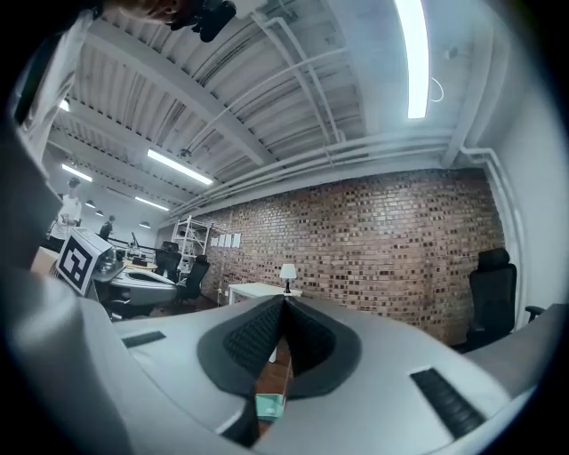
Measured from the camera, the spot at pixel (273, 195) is 242 cm away.
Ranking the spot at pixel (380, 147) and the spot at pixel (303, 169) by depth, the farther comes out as the spot at pixel (303, 169).
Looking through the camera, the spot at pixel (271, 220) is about 228 cm away.
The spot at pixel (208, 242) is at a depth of 317 cm.
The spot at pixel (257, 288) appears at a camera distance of 168 cm.
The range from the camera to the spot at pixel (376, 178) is 156 cm.
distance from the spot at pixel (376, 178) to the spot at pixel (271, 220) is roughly 174 cm
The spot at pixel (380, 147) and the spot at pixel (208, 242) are 389 cm apart.
